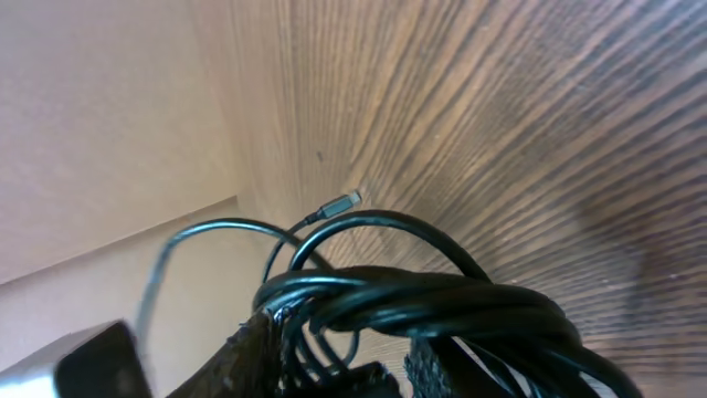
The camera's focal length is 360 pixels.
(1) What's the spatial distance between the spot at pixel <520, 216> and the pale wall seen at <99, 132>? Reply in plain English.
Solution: Around 650mm, point to point.
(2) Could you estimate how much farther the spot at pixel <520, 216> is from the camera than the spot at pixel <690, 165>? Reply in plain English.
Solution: I'd say 53mm.
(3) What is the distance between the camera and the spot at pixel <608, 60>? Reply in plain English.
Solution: The spot at pixel <608, 60> sits about 92mm away.
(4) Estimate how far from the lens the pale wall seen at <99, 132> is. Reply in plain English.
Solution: Around 573mm.
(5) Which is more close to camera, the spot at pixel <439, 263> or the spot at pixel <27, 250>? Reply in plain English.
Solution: Looks like the spot at pixel <439, 263>.
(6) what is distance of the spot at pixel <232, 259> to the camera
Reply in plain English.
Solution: 964mm or so.
